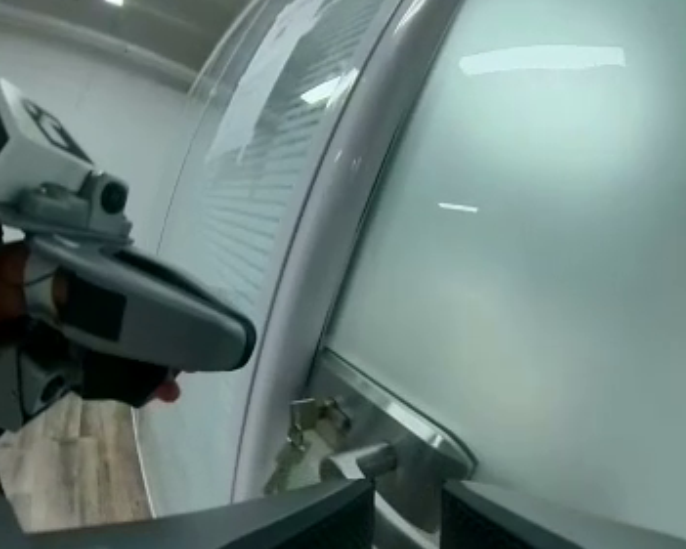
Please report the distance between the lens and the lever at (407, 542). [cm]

11.0 cm.

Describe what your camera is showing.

A frosted glass door with a metal handle and a key in its lock is in front of you, beside a clear glass panel, while a hand holds a grey and black device on the left.

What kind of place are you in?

You are indoors, in a room or hallway with glass panels, pale walls and a wood-look floor.

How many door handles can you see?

You can see one door handle.

